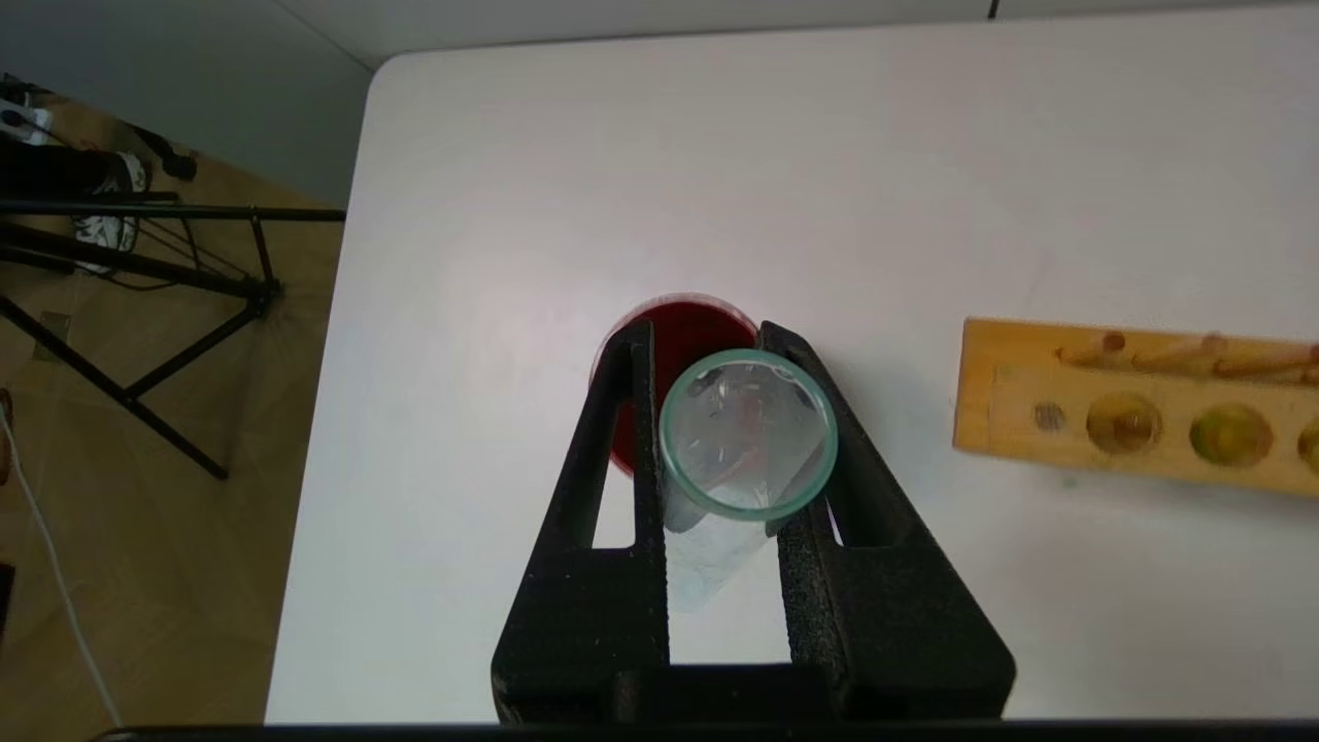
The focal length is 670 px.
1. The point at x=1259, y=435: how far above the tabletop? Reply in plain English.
It's 8.4 cm up.
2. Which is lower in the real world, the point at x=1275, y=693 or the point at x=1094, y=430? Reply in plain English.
It's the point at x=1275, y=693.
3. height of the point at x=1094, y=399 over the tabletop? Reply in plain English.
Its height is 9.0 cm.
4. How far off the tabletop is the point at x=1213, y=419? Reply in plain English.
It's 8.5 cm up.
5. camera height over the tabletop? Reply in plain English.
It's 35.9 cm up.
